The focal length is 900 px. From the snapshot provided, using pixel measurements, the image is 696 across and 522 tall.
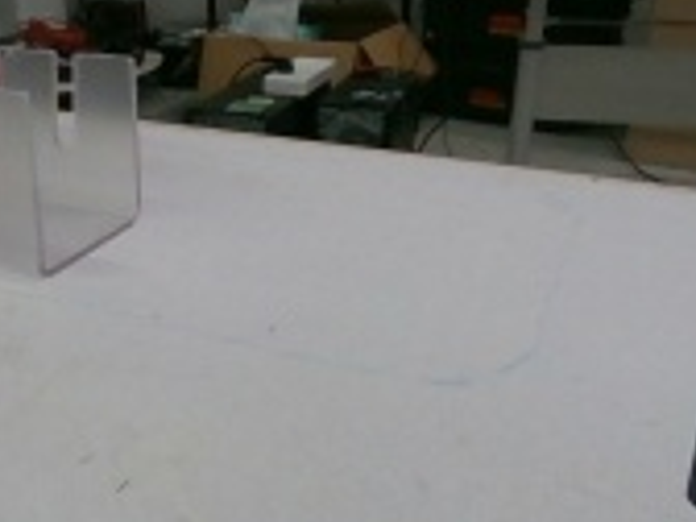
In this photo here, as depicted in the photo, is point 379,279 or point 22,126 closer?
point 22,126

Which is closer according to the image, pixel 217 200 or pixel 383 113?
pixel 217 200

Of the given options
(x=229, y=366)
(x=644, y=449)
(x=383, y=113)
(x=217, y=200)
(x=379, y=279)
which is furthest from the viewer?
(x=383, y=113)

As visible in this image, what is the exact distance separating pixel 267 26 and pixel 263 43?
0.155m

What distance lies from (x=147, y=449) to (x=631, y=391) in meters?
0.134

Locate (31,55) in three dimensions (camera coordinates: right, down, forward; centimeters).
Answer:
(-12.7, -8.3, 35.0)

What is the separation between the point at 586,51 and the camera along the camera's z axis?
6.089 feet

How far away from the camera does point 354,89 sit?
1.926 meters

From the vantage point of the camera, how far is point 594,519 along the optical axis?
0.210 meters

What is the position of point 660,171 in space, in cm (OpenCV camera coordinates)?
(80.5, -23.2, 258.1)

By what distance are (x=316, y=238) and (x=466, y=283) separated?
0.204ft

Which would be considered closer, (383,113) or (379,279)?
(379,279)

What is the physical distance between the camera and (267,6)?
289.4 centimetres

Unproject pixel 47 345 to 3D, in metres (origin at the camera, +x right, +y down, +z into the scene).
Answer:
(-0.092, 0.026, 0.264)

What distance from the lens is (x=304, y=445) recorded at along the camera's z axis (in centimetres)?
22.7

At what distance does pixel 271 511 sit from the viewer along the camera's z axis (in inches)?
7.99

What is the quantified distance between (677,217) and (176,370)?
0.740 ft

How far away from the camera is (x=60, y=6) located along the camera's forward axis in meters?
3.272

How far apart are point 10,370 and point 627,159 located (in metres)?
2.588

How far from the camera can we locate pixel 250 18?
2882 mm

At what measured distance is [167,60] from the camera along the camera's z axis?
11.104 feet

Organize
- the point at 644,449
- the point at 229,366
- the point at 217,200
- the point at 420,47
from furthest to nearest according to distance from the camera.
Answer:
the point at 420,47
the point at 217,200
the point at 229,366
the point at 644,449

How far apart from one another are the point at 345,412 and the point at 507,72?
2.805 metres
